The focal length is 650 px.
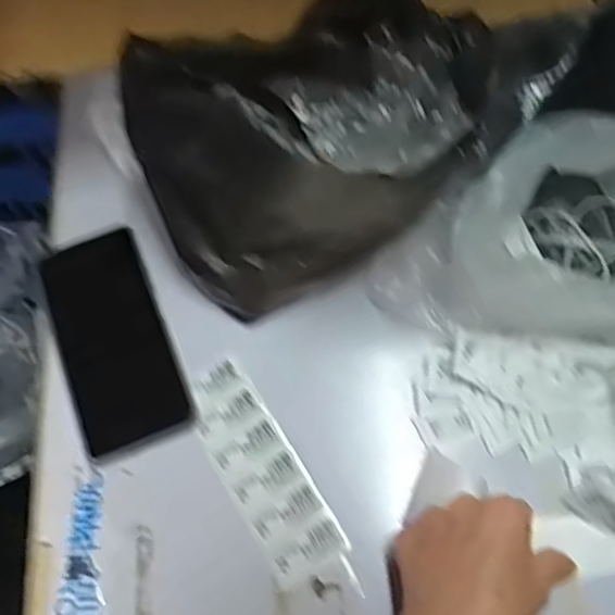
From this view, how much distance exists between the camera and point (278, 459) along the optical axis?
17.14 inches

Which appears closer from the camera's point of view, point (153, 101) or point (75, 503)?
point (153, 101)

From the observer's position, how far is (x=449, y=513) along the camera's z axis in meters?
0.37

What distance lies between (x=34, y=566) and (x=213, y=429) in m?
0.14

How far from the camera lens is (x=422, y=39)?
1.136 ft

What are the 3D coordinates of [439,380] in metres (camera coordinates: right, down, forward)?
(0.089, 0.049, 0.438)

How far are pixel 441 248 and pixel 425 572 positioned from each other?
19.7 cm

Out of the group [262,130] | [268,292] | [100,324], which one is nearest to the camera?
[262,130]

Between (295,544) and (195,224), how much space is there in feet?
0.71

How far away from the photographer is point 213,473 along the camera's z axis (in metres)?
0.43

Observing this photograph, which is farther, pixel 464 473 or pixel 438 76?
pixel 464 473

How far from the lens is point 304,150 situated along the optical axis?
0.34 metres

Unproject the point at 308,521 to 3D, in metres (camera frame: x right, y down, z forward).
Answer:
(0.000, 0.138, 0.420)

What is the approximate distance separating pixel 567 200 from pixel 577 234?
0.03 m

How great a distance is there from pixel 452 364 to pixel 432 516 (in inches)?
4.13

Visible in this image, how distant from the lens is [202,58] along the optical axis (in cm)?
39.5

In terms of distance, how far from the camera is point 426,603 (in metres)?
0.34

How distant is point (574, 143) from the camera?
39.9 cm

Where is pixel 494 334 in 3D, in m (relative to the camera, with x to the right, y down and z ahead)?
(0.123, 0.017, 0.428)

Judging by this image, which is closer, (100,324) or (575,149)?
(575,149)

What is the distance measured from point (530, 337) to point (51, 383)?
12.95 inches

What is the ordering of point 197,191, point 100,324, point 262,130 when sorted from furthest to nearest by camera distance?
point 100,324 → point 197,191 → point 262,130

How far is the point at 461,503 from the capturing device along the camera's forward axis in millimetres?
370
